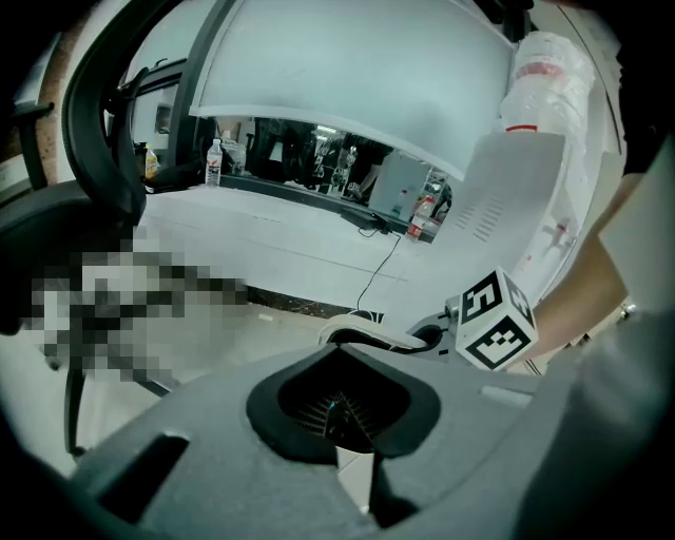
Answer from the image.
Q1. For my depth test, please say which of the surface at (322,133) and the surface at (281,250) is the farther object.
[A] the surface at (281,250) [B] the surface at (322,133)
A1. B

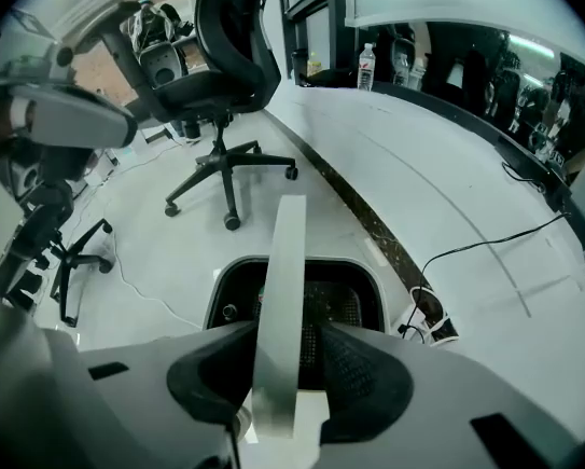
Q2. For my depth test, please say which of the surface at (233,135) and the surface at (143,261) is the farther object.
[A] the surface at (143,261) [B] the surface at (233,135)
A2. B

